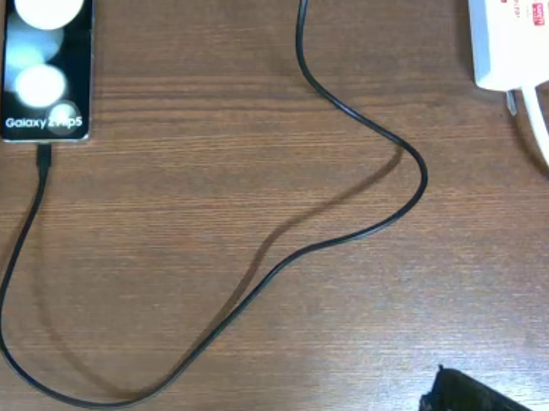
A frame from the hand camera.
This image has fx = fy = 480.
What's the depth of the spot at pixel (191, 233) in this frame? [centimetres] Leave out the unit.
35.1

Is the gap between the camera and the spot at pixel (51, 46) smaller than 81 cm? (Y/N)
Y

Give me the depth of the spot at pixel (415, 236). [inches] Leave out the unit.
14.5

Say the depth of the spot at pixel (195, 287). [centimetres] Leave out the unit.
34.5

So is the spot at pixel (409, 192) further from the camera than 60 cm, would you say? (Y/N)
N

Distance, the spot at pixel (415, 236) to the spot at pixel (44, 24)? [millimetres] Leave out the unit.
329

